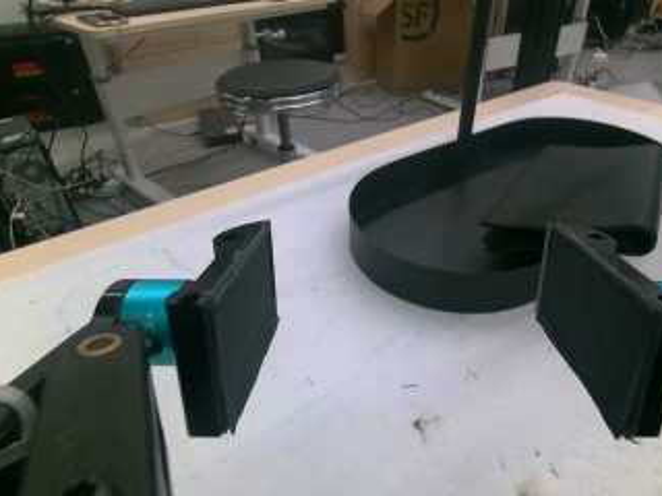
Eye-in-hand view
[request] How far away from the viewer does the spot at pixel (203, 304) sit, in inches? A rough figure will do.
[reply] It's about 3in away.
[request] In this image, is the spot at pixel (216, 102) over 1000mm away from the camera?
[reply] yep
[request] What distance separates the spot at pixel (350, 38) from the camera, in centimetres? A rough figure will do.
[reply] Around 264cm.
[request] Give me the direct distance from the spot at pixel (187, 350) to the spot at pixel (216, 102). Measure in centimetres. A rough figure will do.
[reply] approx 243cm
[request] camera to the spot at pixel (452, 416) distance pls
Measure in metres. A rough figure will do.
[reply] Maybe 0.20m.
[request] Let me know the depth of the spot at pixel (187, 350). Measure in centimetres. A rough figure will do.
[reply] I'd say 8cm.
